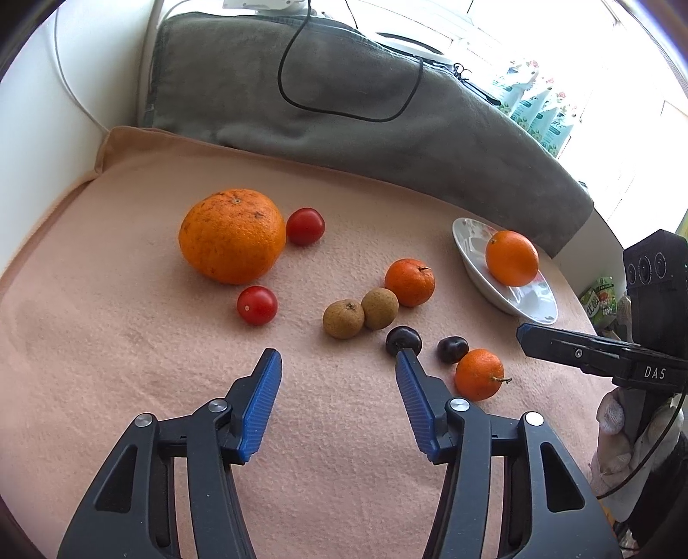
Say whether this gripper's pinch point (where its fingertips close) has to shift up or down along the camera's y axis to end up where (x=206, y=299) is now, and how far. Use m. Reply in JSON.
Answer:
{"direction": "up", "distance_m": 0.026}

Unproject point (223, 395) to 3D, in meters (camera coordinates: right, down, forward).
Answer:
(-0.060, 0.057, 0.118)

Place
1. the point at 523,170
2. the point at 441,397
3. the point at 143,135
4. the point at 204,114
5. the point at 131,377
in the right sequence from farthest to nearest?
the point at 523,170 > the point at 204,114 > the point at 143,135 > the point at 131,377 > the point at 441,397

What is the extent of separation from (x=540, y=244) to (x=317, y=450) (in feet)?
1.908

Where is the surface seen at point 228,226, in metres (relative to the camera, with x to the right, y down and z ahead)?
(-0.064, -0.034, 0.142)

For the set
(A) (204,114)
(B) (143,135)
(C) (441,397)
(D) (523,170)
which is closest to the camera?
(C) (441,397)

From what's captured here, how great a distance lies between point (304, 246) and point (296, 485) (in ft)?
0.586

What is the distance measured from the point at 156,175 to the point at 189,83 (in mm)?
129

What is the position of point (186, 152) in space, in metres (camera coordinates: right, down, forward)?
(-0.186, -0.163, 0.253)

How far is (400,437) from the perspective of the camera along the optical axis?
0.430 ft

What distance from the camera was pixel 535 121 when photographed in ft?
1.317

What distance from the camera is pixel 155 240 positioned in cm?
16.9

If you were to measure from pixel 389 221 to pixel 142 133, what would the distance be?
0.324 meters

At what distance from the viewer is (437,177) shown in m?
0.327

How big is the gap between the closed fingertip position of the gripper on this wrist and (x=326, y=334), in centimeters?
4.0

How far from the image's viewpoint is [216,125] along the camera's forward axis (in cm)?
26.7

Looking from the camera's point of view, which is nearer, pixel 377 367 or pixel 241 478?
pixel 241 478

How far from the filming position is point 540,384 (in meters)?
0.192

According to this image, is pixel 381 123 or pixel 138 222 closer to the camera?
pixel 138 222

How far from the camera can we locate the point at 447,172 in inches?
12.61

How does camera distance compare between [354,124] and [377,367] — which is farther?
[354,124]

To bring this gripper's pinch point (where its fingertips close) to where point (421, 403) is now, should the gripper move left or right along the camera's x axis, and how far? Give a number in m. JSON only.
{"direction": "right", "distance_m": 0.028}

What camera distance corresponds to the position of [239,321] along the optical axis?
154 millimetres

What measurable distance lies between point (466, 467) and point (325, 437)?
8.8 cm

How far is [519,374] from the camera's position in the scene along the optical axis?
194mm

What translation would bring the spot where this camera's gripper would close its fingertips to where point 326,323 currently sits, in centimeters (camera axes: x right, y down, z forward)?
(-0.8, -1.1, 3.2)

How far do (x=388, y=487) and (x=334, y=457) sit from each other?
35 mm
